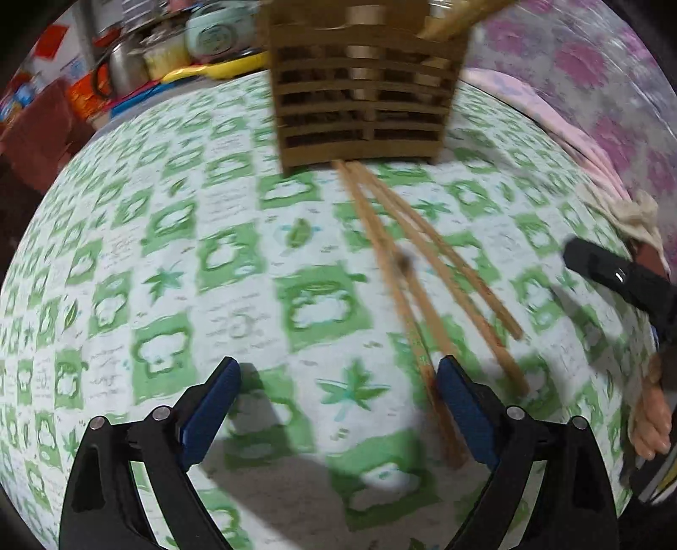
How far back from the lens is the point at (172, 247)? approx. 14.7cm
Estimate the distance that separates the point at (375, 493) and the point at (364, 148). approx. 22.1cm
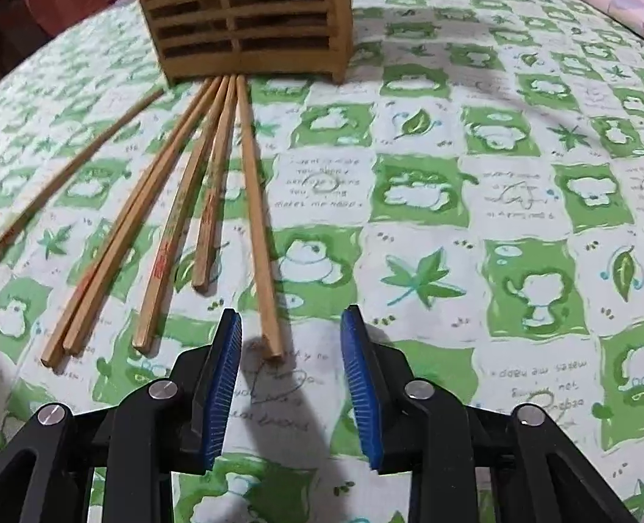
How far back from the lens is the point at (389, 433)? approx. 7.0cm
Estimate the distance that separates the point at (323, 238) and the point at (311, 441). approx. 8.0cm
